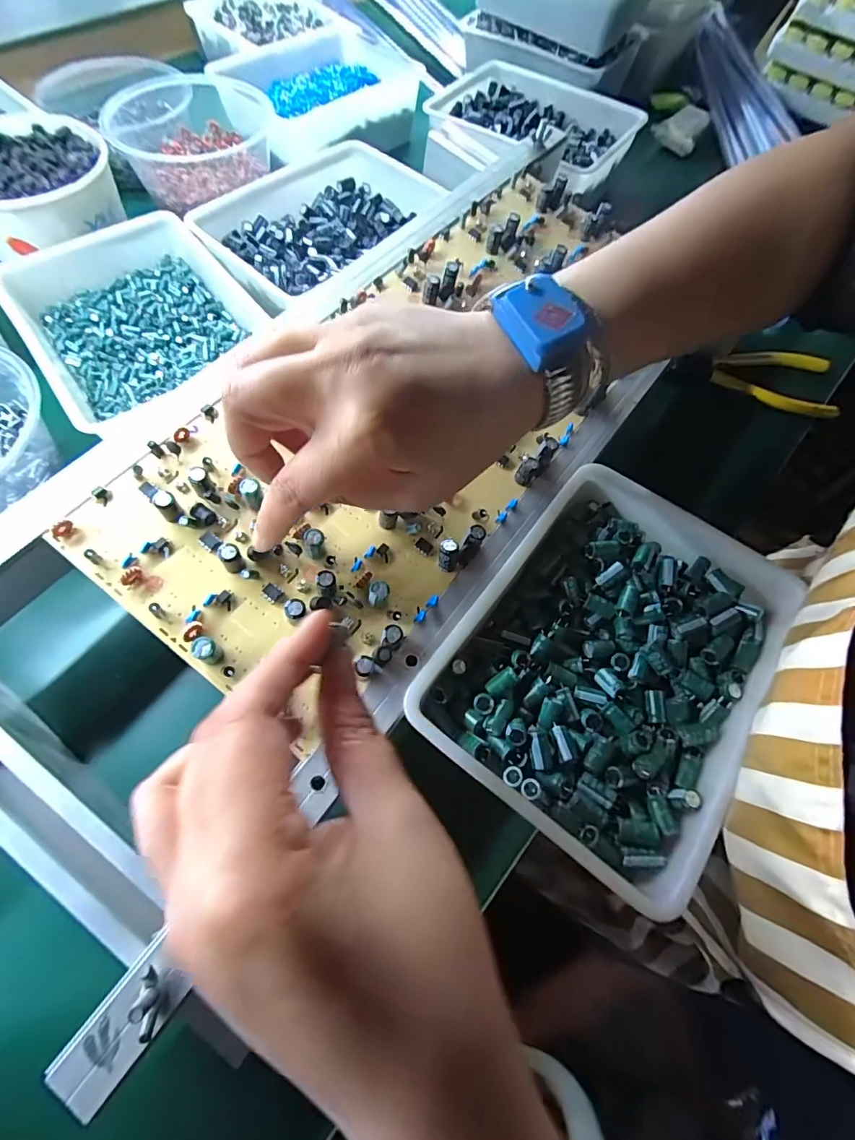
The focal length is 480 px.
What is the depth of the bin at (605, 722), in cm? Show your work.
Opposite edges: (740, 543), (529, 821)
True size ≈ 19.3 cm
Size in pixels = √((740 - 529)² + (821 - 543)²) = 349 px
Depth = focal length · true size / size in pixels = 480 · 19.3 / 349 = 26.5 cm
